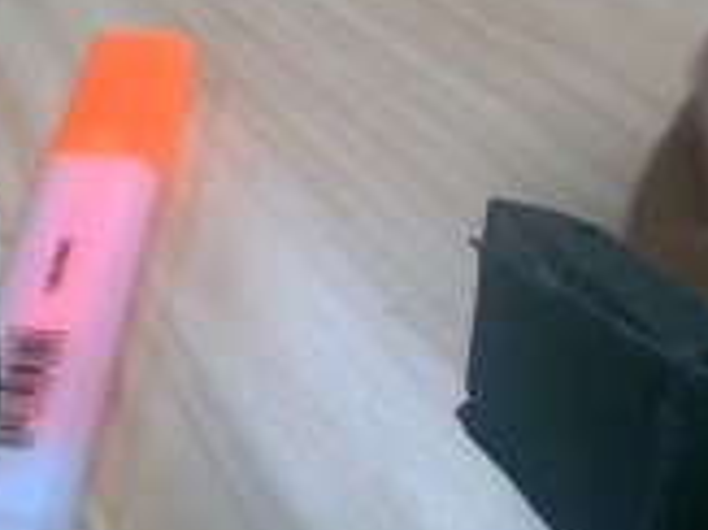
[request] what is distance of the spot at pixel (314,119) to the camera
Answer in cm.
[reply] Depth: 21.6 cm.
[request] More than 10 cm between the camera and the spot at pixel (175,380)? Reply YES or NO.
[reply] YES
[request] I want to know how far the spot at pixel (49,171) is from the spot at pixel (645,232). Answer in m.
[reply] It's about 0.112 m.
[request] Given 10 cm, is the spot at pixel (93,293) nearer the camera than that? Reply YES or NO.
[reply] NO
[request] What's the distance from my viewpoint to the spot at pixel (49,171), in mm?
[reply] Somewhere near 186 mm.
